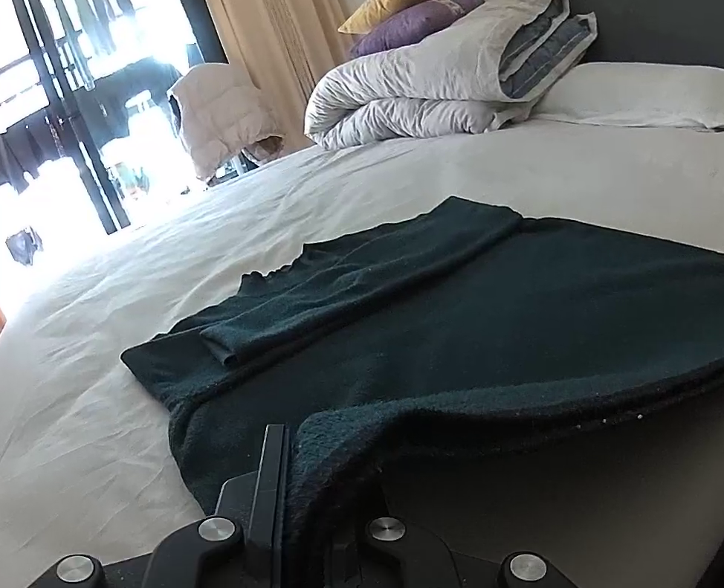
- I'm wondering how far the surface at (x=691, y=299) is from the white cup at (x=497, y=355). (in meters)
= not visible
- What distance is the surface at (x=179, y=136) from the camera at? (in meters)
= 2.031
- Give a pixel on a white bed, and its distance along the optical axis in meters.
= (x=90, y=434), 0.390 metres
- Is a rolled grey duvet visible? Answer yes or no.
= yes
